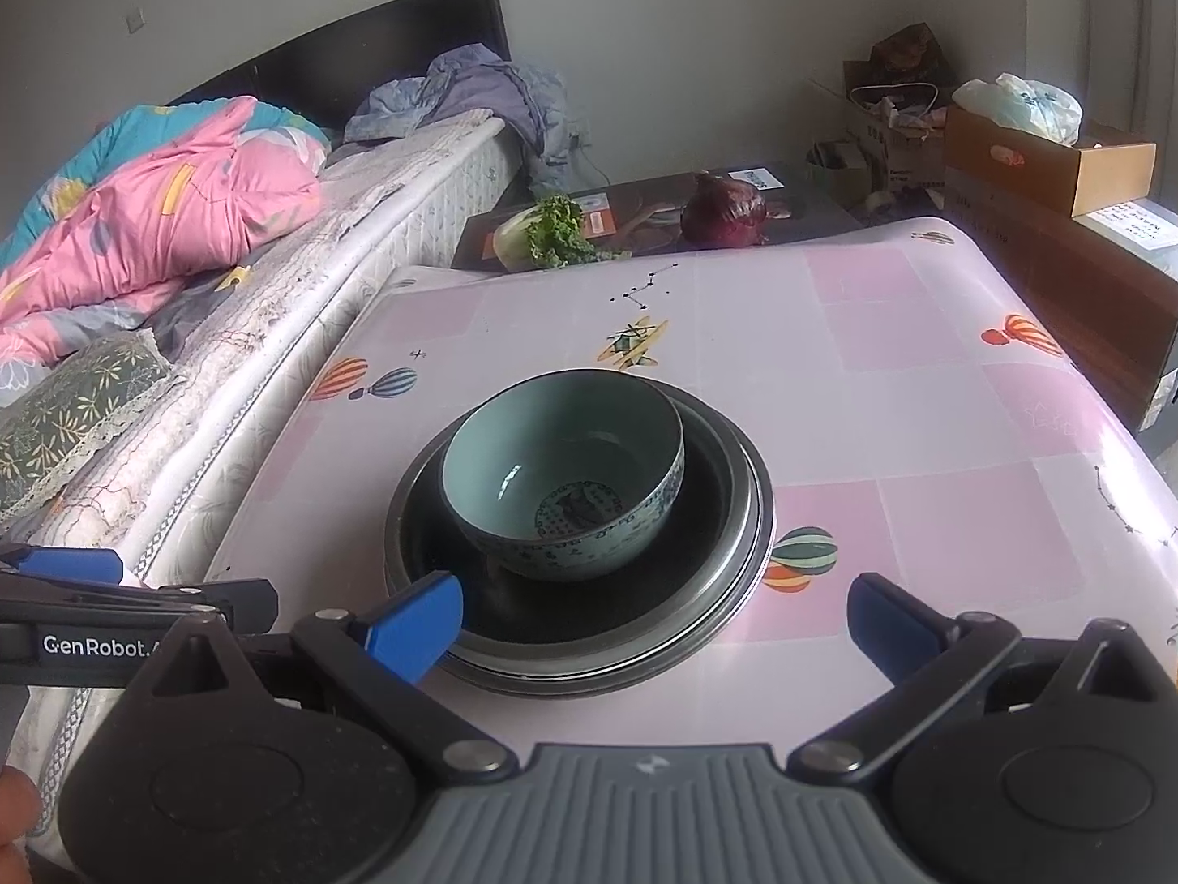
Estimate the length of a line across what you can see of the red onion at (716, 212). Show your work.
Real span: about 9.1 cm
Edges: (685, 206), (763, 222)
Span in pixels = sqrt((763 - 685)^2 + (222 - 206)^2) = 80 px
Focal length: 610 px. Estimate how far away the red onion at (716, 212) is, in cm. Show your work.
Depth = focal length * real span / span in pixels = 610 * 9.1 / 80 = 69.4 cm
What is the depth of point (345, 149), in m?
1.213
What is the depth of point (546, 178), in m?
1.715
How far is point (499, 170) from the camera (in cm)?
147.3
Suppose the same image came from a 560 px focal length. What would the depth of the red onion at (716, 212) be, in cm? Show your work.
Depth = focal length * real span / span in pixels = 560 * 9.1 / 80 = 63.7 cm
